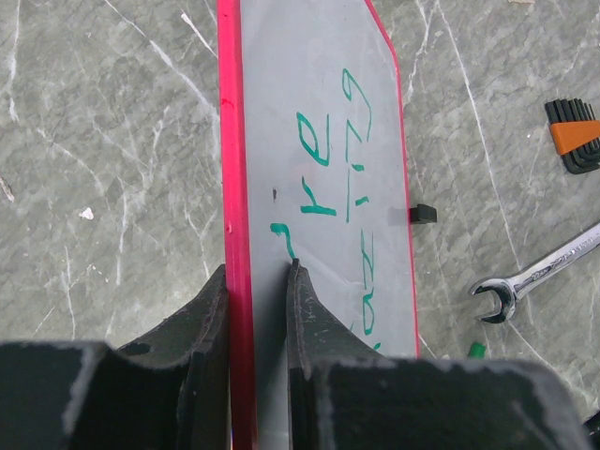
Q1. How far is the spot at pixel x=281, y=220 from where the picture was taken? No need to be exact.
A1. roughly 14 cm

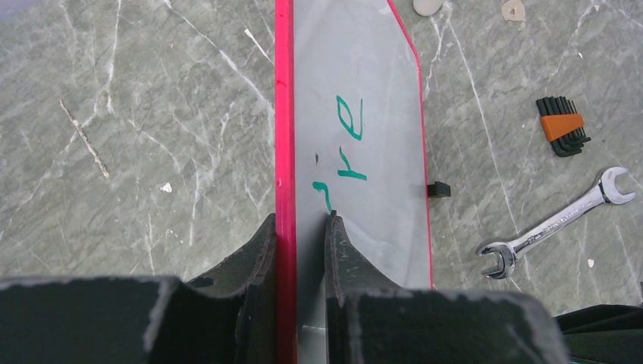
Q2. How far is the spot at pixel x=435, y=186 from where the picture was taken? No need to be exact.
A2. roughly 35 cm

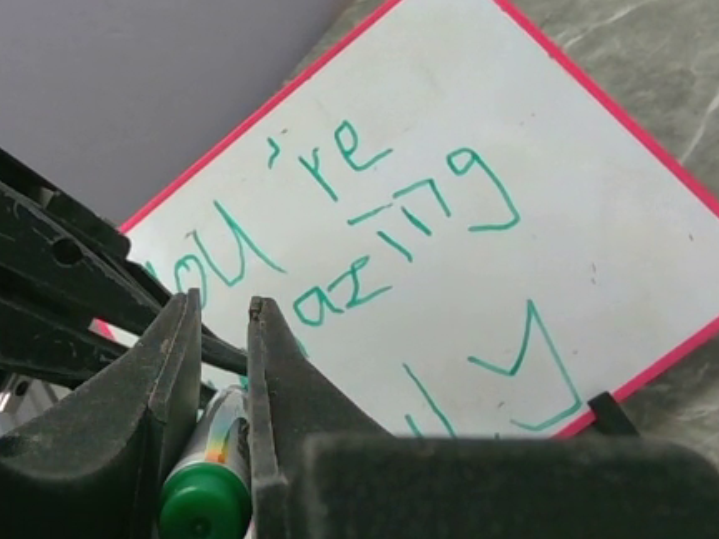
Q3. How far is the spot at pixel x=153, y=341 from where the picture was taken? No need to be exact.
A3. roughly 11 cm

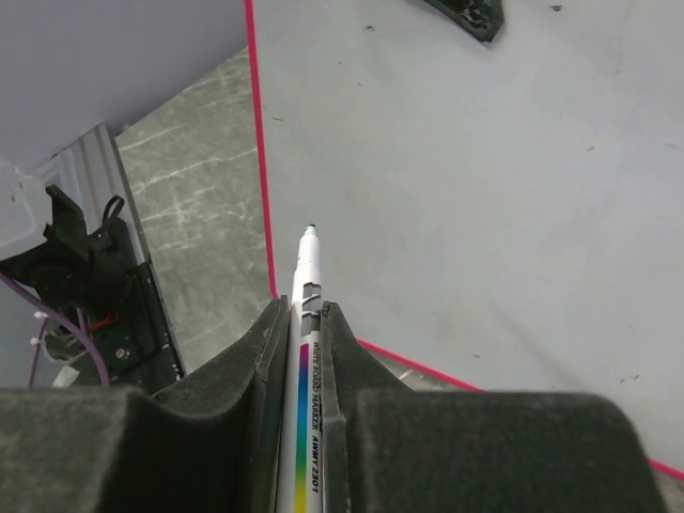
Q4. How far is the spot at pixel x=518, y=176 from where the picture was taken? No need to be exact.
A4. roughly 26 cm

